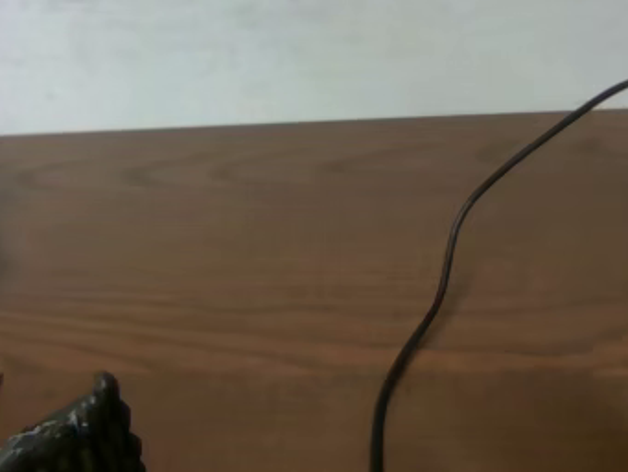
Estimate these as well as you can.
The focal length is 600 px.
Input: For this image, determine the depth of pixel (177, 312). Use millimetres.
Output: 405 millimetres.
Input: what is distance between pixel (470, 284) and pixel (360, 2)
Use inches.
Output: 12.5 inches.
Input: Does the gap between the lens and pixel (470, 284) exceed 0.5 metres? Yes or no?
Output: No.
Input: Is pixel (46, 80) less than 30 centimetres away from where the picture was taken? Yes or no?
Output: No.
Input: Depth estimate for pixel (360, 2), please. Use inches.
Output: 22.0 inches.
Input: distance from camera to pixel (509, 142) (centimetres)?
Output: 53.1 centimetres.
